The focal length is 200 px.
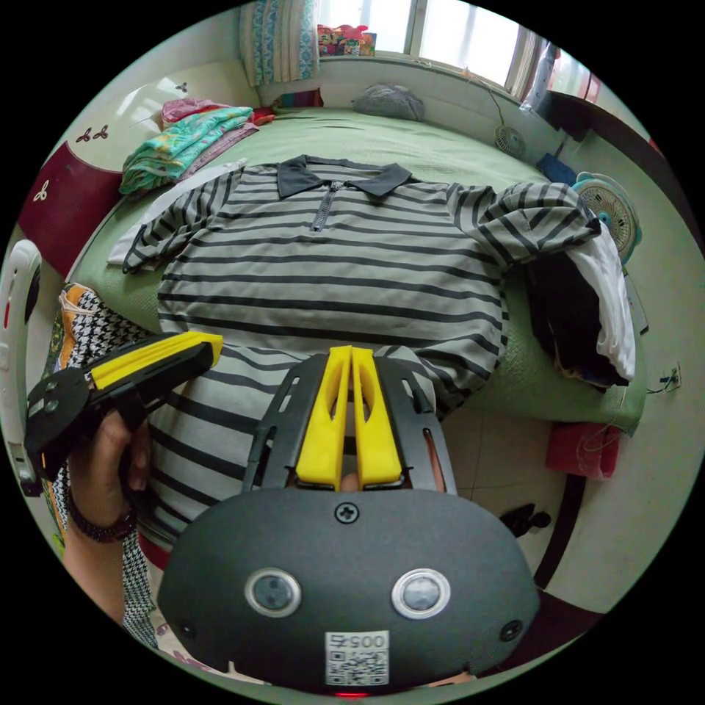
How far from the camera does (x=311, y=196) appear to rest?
28.5cm

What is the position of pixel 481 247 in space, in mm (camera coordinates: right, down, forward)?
(181, -156, 236)

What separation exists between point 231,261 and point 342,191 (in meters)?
0.22

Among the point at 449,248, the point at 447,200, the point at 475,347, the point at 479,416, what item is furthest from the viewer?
the point at 479,416

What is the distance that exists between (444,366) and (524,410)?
0.632 feet

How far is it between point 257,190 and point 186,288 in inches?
9.03

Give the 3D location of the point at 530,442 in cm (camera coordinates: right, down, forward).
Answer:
(73.1, 35.3, 61.9)

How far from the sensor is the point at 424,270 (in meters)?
0.24

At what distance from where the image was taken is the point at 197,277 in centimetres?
25.1

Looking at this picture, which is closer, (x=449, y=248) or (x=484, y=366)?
(x=484, y=366)

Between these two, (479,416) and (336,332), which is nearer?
(336,332)

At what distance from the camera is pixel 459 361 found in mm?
203

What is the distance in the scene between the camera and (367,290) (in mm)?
239

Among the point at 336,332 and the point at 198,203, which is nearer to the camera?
the point at 336,332

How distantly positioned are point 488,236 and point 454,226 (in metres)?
0.06

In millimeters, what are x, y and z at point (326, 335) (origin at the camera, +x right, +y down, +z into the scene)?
(-34, -26, 241)

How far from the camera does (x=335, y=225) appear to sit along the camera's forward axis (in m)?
0.27

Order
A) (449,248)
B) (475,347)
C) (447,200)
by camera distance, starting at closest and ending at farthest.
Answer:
(475,347) < (449,248) < (447,200)

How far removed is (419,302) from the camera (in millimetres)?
234

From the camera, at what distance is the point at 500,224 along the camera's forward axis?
211mm

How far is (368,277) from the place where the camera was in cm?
24.3

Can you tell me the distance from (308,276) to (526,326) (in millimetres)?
313

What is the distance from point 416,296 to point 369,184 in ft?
0.82
